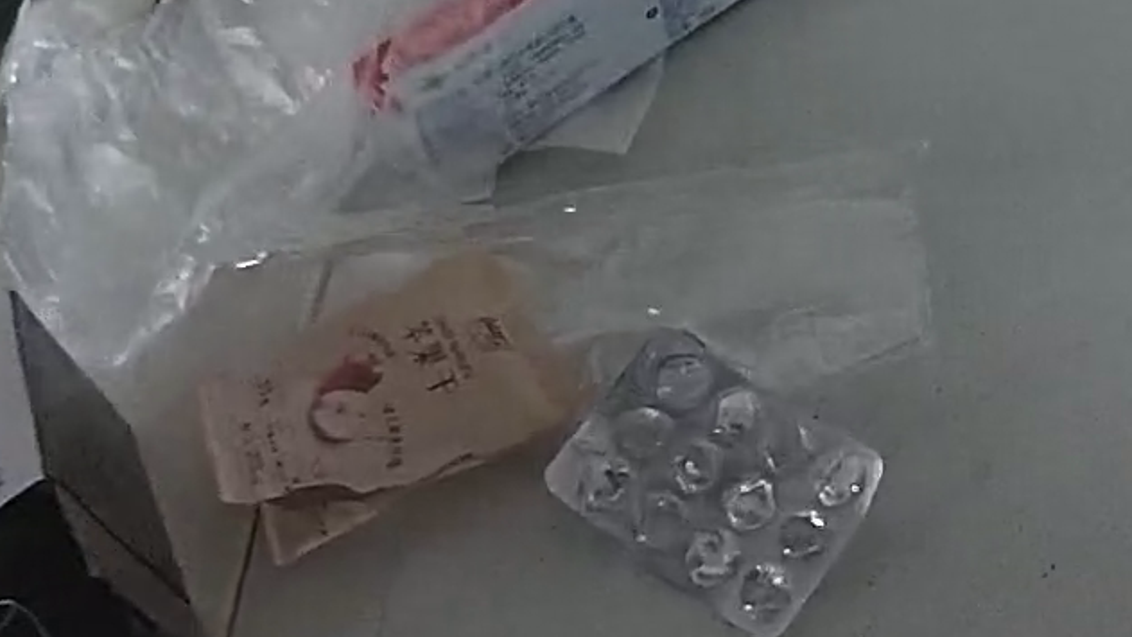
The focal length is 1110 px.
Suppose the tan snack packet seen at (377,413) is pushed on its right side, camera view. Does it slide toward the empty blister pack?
no
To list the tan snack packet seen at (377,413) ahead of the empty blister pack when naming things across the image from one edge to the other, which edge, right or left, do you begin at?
left
